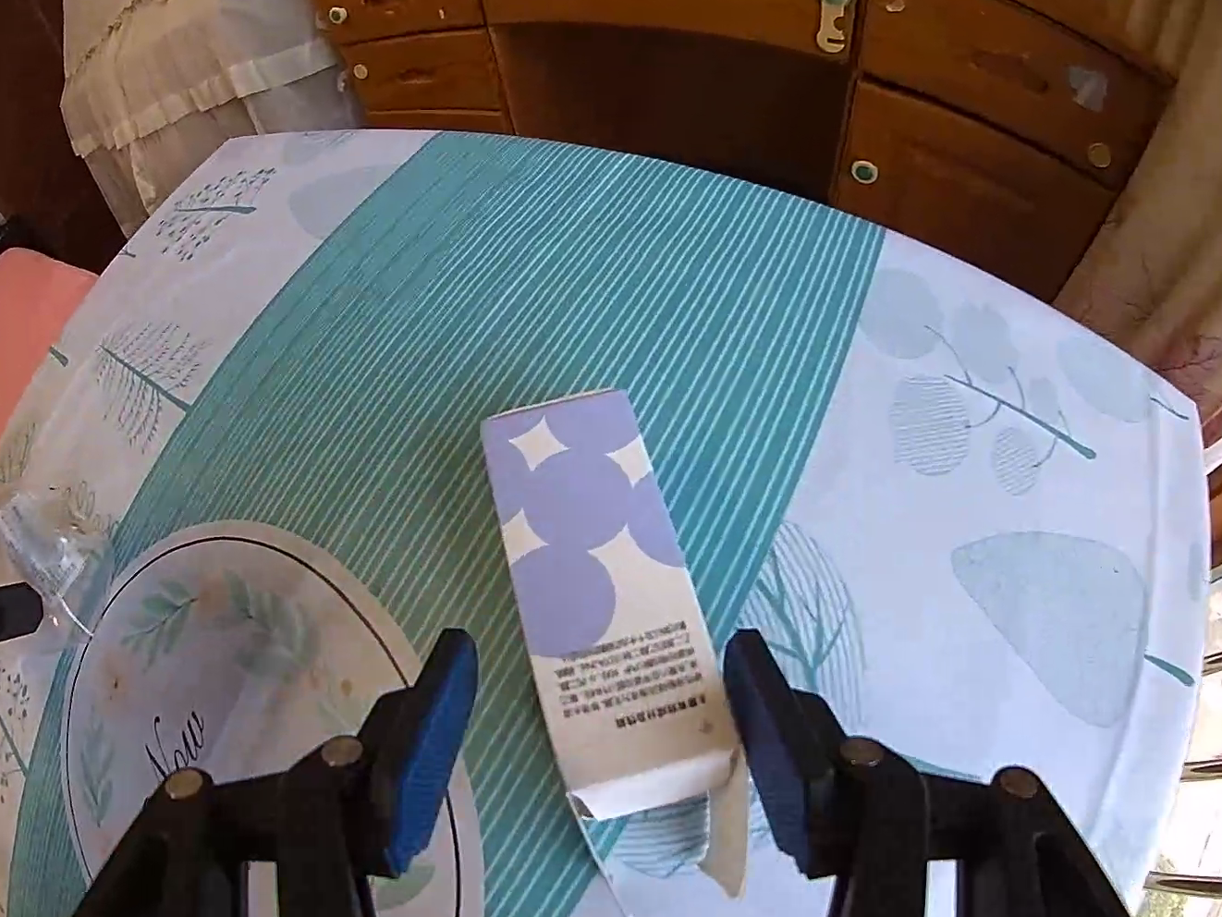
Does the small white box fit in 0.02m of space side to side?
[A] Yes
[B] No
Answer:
B
